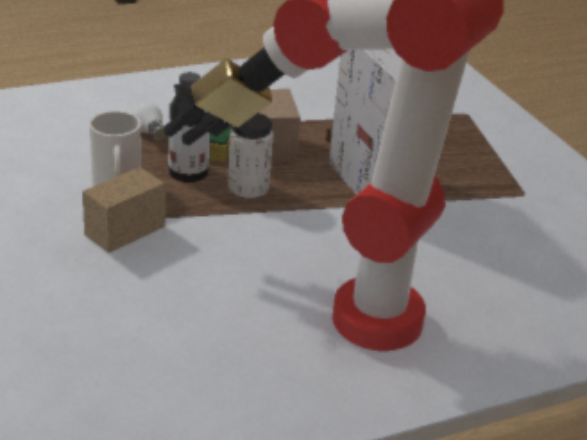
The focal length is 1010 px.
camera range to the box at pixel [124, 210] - 4.3 feet
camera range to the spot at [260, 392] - 3.8 feet
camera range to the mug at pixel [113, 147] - 4.6 feet
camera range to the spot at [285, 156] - 5.1 feet
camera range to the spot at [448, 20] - 3.2 feet
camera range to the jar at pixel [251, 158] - 4.7 feet
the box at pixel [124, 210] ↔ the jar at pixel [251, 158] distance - 0.7 feet
